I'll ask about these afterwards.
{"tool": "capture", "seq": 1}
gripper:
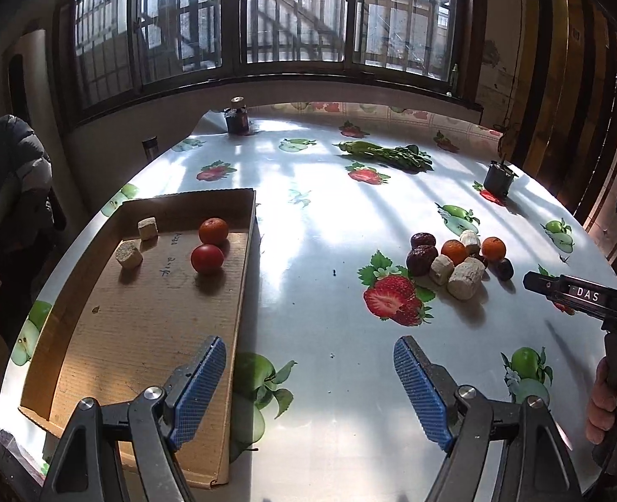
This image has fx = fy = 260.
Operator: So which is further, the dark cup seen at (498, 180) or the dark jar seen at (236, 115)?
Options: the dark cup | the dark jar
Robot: the dark jar
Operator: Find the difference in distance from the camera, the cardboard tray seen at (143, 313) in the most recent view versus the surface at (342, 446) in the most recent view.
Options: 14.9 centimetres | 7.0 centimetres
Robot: 7.0 centimetres
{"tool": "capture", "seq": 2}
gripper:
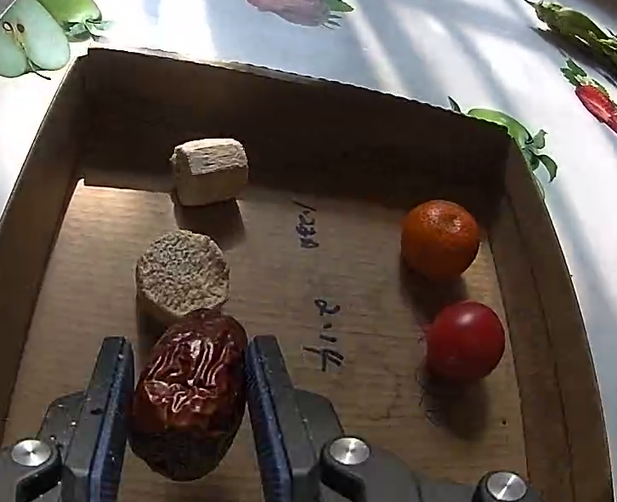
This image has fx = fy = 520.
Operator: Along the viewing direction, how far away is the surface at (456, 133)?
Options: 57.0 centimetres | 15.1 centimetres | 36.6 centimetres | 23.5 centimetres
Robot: 23.5 centimetres
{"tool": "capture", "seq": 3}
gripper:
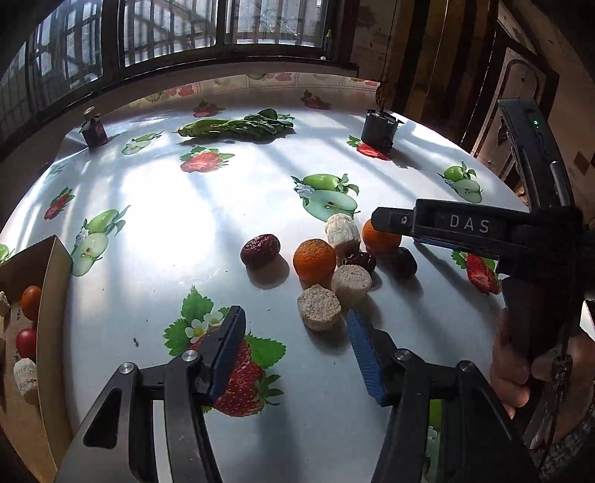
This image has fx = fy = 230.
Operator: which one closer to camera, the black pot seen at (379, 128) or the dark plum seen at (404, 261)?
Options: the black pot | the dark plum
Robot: the dark plum
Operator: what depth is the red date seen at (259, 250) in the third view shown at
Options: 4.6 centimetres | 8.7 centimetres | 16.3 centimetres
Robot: 16.3 centimetres
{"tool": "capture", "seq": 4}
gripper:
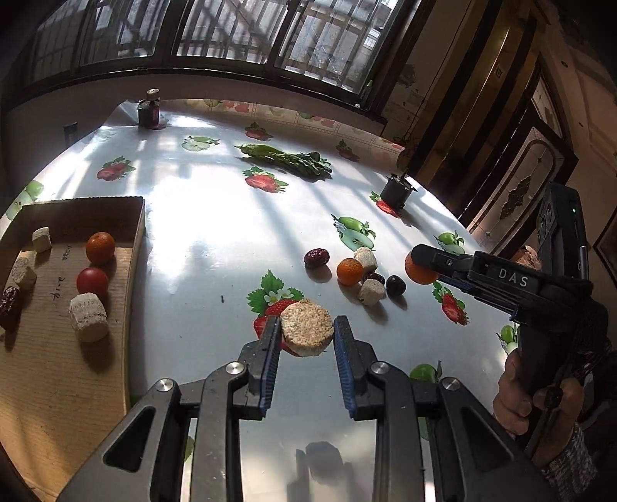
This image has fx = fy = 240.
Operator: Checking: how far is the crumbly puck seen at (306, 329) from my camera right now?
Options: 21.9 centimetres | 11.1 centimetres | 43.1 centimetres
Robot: 11.1 centimetres
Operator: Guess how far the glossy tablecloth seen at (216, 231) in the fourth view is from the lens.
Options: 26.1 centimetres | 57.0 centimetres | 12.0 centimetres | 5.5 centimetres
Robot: 26.1 centimetres
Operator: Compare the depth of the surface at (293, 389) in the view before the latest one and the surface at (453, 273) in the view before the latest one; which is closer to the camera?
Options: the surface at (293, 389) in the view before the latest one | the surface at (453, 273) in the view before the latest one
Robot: the surface at (293, 389) in the view before the latest one
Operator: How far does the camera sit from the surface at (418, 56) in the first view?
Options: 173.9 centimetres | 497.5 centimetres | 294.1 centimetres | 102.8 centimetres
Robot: 102.8 centimetres
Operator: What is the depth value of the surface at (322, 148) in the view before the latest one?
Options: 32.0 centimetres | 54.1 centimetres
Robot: 32.0 centimetres
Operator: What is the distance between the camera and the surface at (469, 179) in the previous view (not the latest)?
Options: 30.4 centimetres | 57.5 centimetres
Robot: 30.4 centimetres
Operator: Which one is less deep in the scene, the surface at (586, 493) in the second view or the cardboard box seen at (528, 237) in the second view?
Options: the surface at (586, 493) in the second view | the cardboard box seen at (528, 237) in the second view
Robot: the surface at (586, 493) in the second view
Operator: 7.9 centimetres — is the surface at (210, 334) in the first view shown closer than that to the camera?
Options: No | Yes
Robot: No
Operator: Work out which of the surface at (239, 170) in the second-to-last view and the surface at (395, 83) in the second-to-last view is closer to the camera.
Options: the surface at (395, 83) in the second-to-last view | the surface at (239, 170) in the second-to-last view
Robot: the surface at (239, 170) in the second-to-last view
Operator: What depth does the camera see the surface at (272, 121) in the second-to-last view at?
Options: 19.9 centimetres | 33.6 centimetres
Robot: 33.6 centimetres
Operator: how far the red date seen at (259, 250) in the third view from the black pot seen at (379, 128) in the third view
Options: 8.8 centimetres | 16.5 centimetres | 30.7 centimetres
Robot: 30.7 centimetres
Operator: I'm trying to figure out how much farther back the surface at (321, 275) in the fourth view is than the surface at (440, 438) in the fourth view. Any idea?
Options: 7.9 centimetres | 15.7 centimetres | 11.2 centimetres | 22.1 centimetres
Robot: 22.1 centimetres
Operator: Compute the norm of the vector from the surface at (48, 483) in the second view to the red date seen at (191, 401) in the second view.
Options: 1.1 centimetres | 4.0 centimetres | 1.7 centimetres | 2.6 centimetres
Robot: 4.0 centimetres
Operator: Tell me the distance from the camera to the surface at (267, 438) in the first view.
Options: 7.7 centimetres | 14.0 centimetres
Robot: 14.0 centimetres
